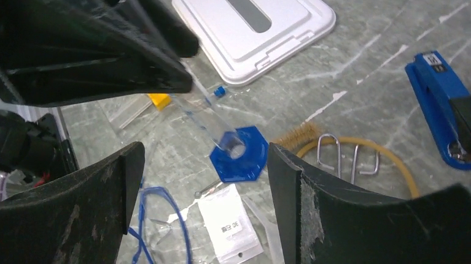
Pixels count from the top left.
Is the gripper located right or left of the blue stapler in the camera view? Left
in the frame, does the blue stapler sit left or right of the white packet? Right
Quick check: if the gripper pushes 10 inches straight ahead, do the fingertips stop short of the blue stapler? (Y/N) N
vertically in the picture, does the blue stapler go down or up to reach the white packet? Down
